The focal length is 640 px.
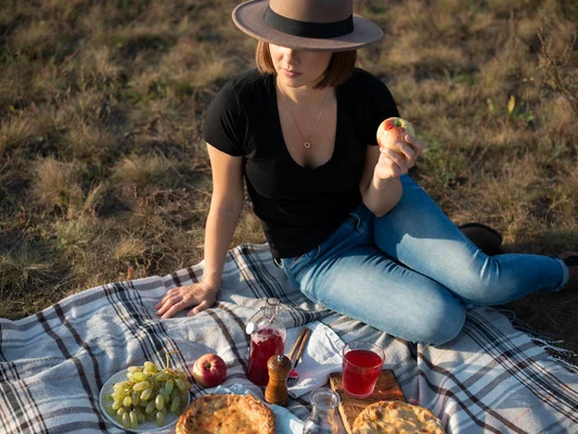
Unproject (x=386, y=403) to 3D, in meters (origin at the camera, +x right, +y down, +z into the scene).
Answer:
(0.44, 0.84, 2.92)

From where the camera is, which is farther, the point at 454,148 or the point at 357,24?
the point at 454,148

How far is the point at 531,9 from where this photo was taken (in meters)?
7.49

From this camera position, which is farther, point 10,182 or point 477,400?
point 10,182

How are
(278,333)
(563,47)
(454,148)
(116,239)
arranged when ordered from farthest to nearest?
(563,47) → (454,148) → (116,239) → (278,333)

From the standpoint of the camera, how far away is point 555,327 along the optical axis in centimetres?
382

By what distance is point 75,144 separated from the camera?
5.13 metres

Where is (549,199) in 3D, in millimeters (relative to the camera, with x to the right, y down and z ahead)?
(2023, -139, 5004)

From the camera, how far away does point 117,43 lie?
6.67 metres

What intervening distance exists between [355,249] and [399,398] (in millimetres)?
868

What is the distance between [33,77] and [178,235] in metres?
2.57

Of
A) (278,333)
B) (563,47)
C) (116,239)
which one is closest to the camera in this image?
(278,333)

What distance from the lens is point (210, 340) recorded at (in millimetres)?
3417

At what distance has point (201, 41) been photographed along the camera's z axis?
703 cm

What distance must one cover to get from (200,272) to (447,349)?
1.54 m

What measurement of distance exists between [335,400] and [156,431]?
0.82 meters

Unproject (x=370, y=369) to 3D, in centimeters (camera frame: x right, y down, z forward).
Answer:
(38, 70, 297)

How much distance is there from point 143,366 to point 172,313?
1.42 ft

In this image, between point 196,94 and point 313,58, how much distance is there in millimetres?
3284

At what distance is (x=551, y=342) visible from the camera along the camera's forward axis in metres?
3.66

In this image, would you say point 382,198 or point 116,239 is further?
point 116,239

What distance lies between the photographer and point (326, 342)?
343cm

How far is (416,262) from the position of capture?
3.47 meters
